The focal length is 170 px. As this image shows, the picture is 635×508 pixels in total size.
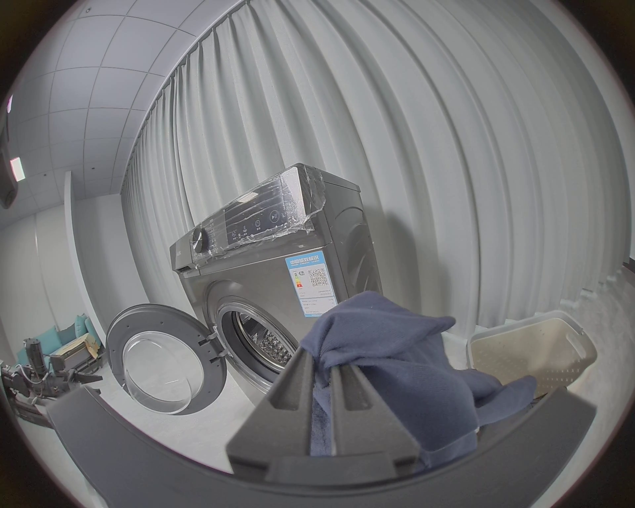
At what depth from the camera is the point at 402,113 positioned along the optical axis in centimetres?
57.9

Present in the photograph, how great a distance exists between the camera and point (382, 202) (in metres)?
0.727

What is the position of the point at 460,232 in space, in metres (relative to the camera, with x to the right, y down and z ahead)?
(0.584, -0.087, 0.580)

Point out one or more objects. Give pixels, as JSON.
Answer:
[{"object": "cream laundry basket", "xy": [528, 350]}]

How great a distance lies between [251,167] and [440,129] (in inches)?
37.88

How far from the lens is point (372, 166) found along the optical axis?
69.3 centimetres

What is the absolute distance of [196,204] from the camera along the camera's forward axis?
1106 mm

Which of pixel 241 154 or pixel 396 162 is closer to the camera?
pixel 396 162

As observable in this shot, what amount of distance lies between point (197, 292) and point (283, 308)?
0.350 metres

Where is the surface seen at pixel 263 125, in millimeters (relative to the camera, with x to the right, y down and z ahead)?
(-300, -708, 788)

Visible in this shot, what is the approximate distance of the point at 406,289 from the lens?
75.3 cm

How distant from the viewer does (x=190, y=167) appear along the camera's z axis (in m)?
1.049

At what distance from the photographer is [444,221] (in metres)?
0.628

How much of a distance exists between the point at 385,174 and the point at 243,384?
1049 millimetres

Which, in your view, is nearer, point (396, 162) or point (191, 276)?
point (191, 276)

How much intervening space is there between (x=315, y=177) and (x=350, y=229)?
156mm

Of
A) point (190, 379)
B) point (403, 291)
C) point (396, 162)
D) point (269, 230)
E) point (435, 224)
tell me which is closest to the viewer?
point (269, 230)

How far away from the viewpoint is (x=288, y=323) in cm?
32.3
